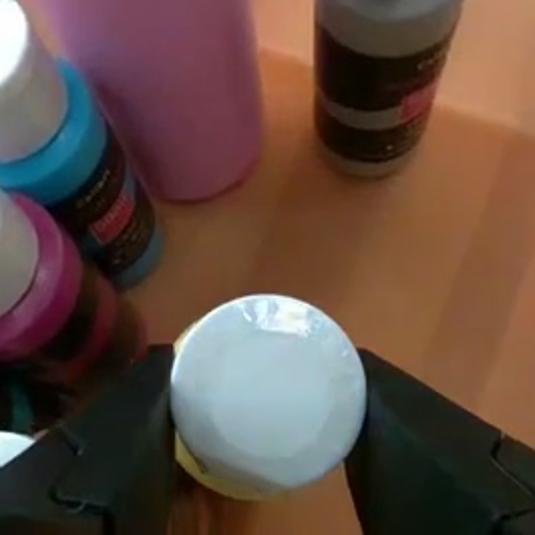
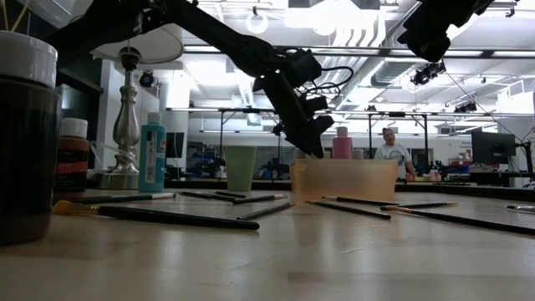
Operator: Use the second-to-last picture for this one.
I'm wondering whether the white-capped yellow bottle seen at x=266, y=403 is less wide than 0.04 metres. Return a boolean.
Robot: True
